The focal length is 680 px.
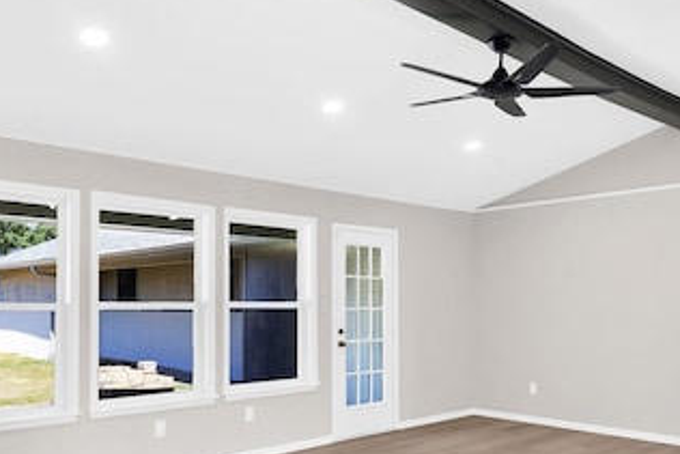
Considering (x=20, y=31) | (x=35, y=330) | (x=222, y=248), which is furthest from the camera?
(x=222, y=248)

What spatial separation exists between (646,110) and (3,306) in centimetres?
507

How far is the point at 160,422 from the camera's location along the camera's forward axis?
526cm

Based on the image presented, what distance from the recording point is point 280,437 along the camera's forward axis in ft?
20.0

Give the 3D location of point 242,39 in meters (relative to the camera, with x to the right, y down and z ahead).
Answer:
(-0.57, -1.08, 4.07)

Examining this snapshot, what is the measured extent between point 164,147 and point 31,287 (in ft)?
4.62

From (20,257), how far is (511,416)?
540 centimetres

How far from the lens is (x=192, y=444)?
5439 millimetres

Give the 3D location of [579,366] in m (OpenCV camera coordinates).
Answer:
(2.55, 1.49, 7.09)

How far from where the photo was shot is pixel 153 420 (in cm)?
524

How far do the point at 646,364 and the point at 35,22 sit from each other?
597 cm

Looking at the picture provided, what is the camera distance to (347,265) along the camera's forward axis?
23.1 feet

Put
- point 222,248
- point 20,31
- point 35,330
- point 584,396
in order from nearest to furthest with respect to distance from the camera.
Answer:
point 20,31 → point 35,330 → point 222,248 → point 584,396

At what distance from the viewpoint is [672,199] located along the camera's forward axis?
6.58 meters

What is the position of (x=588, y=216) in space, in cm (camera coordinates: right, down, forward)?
(264, -10, 720)

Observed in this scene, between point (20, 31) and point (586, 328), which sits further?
point (586, 328)

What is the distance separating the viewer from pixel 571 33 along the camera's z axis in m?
4.40

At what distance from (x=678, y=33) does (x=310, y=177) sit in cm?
331

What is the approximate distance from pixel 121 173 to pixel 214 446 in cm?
233

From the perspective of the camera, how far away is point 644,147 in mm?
6819

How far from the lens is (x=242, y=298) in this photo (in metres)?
6.16

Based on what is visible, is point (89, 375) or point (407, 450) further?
point (407, 450)

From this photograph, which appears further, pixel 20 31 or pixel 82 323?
pixel 82 323
